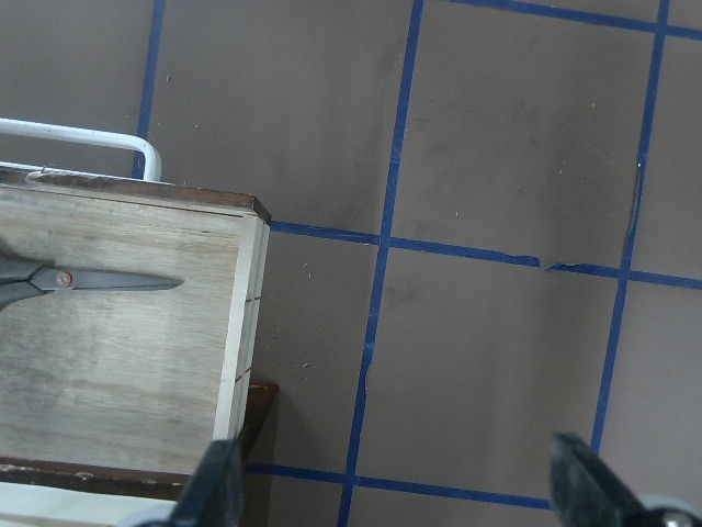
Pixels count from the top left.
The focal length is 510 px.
Measure how far the scissors at x=25, y=279 sits above or below the gripper's centerline in the wrist view. Report lengths in centimeters. Positive means up.
Answer:
2.6
Measure how far the handle at x=25, y=129 sits above or below the gripper's centerline in the wrist view. Report lengths in centimeters. Use signs: + is up.
Answer:
13.1
What's the horizontal offset of the handle at x=25, y=129 from the tool tip in this view? Report lengths in centimeters. Use signs: + is right.
Answer:
-23.8
I need the approach-axis distance from the fingertips to the scissors at x=25, y=279. Report lengths in centimeters.
Answer:
20.7
Does the scissors at x=25, y=279 lie on the left-hand or right-hand side of the gripper?
Answer:
left
